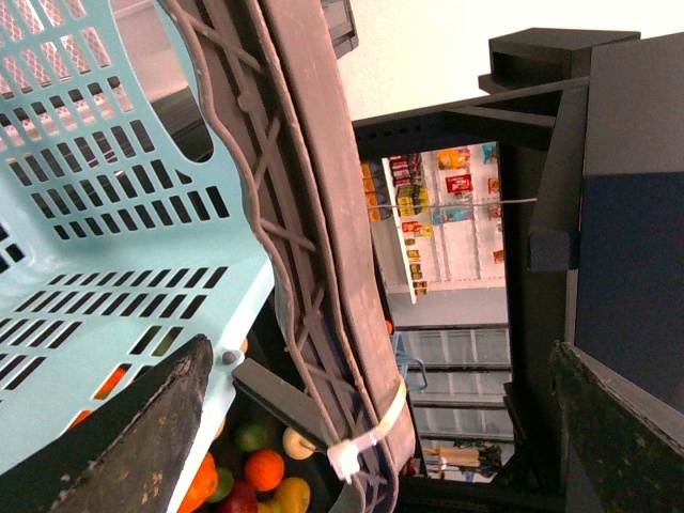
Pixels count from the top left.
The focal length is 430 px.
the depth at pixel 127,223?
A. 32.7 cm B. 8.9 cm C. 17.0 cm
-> A
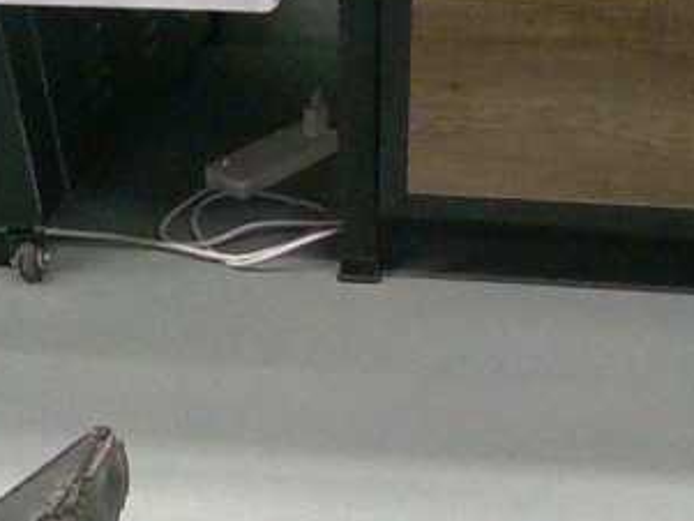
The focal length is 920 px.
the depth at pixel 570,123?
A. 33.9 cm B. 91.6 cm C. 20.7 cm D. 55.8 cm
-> B
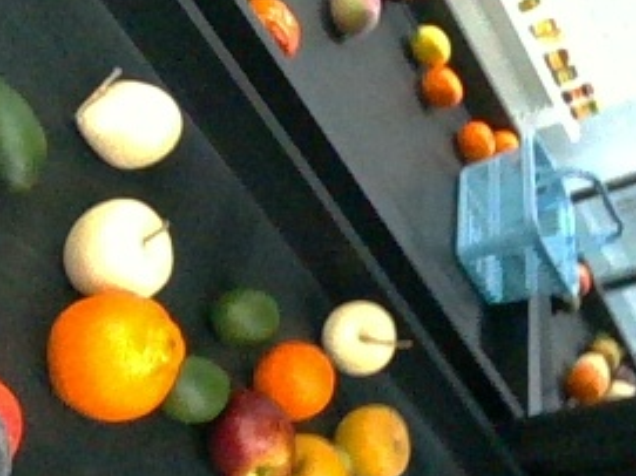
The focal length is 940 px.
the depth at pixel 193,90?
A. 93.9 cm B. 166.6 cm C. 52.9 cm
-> A
